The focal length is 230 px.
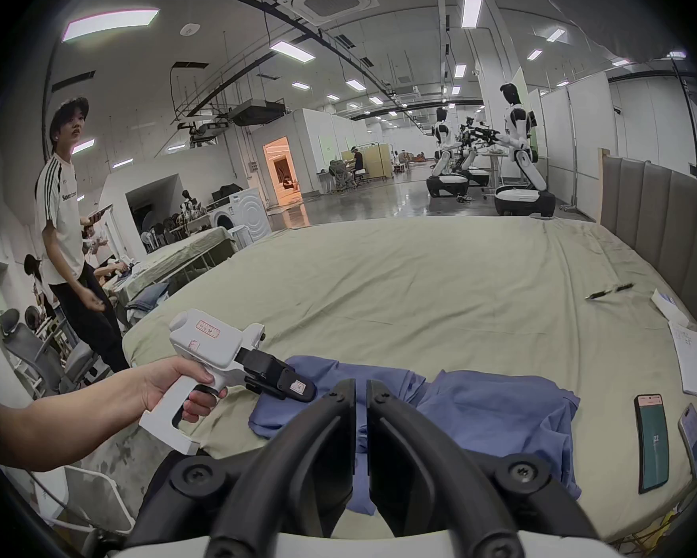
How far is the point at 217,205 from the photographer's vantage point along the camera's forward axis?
102.29 inches

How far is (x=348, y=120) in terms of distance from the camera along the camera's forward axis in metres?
7.274

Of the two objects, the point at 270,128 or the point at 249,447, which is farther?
the point at 270,128

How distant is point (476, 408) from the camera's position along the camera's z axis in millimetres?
214

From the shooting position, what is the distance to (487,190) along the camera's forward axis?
3607 millimetres

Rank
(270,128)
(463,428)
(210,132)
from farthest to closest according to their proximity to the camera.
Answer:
(270,128)
(210,132)
(463,428)

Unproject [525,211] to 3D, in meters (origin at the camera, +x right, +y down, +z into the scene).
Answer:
(1.851, -0.730, 1.828)

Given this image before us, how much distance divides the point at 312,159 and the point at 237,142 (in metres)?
2.806

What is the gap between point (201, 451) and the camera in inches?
9.41

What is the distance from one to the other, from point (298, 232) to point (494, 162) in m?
4.060

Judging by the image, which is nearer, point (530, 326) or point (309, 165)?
point (530, 326)

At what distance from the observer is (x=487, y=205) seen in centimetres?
277.2

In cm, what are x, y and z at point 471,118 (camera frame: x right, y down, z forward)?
(257.4, -347.1, 357.8)

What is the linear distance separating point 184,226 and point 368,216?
290.6cm

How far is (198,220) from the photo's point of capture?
8.988 ft

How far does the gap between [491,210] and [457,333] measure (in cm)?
290.9

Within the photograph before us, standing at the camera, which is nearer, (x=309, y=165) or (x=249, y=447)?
(x=249, y=447)

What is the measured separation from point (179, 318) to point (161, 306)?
2.827 feet

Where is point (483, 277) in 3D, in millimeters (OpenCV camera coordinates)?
(331, -5, 491)

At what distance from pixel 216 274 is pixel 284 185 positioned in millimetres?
7751

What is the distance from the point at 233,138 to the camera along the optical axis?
247.47 inches

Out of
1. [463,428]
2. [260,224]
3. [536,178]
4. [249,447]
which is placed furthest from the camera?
[260,224]

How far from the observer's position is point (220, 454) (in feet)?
0.767
